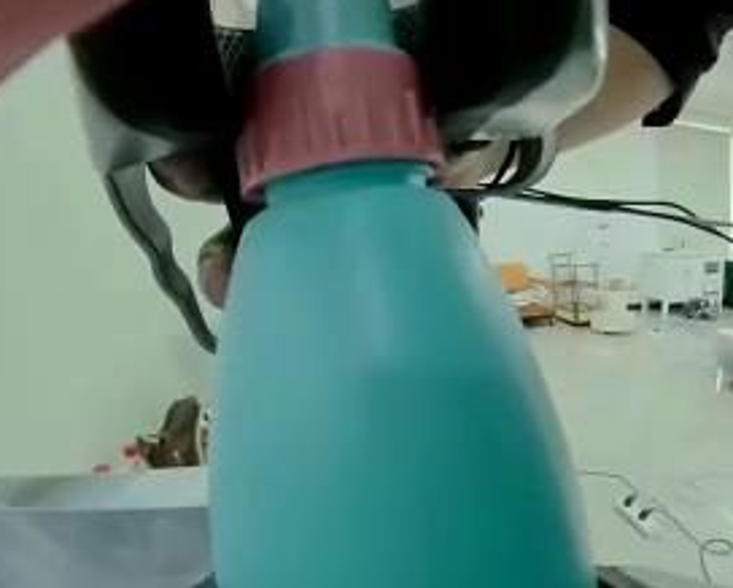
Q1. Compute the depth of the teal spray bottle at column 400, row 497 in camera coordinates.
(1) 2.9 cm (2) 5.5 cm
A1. (2)

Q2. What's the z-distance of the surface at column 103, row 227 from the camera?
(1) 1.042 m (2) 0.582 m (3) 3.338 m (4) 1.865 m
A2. (1)

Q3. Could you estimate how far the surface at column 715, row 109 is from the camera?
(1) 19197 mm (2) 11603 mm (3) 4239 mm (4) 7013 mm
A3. (3)

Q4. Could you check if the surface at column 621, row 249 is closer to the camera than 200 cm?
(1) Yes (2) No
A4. (2)

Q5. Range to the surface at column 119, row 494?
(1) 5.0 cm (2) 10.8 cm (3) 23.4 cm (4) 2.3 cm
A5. (3)

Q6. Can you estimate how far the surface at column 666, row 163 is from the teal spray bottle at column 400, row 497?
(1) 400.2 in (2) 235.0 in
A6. (2)

